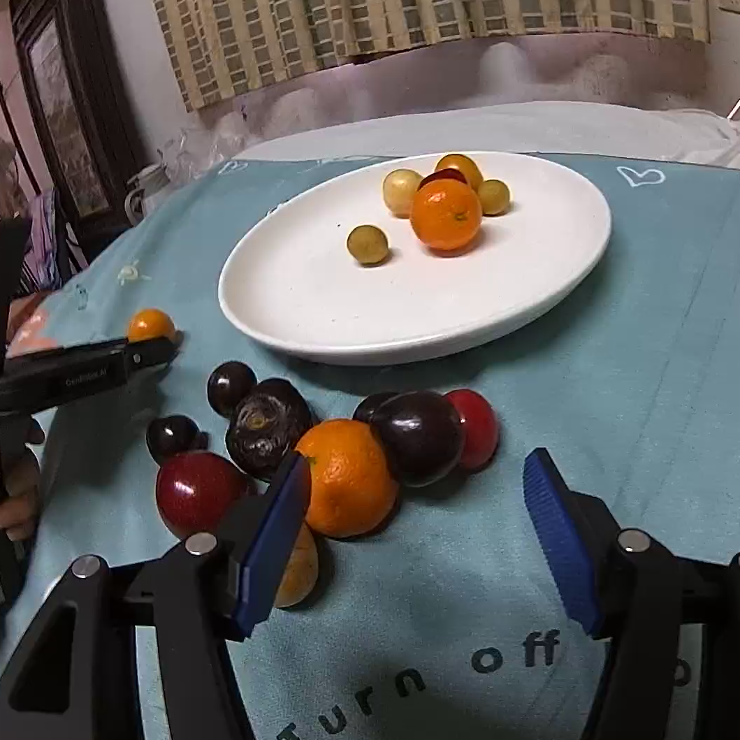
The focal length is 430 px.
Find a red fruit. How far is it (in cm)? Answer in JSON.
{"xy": [478, 417], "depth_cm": 16.1}
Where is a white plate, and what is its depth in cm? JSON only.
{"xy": [295, 291], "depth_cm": 28.1}
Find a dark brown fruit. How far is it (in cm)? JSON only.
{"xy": [272, 417], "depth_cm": 18.1}
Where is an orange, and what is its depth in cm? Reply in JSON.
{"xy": [353, 490], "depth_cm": 14.0}
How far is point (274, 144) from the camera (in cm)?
67.3
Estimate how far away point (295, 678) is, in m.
0.111
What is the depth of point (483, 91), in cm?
92.7
